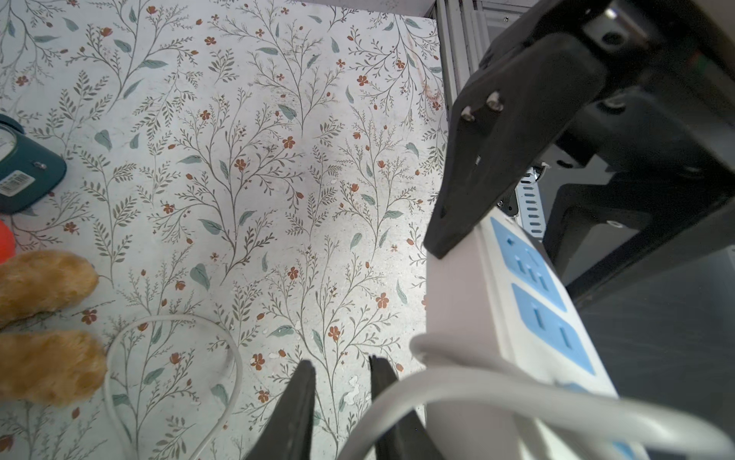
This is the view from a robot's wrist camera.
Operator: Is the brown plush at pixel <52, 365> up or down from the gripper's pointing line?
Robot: Shift down.
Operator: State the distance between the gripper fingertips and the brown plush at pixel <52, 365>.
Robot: 0.325 m in a straight line.
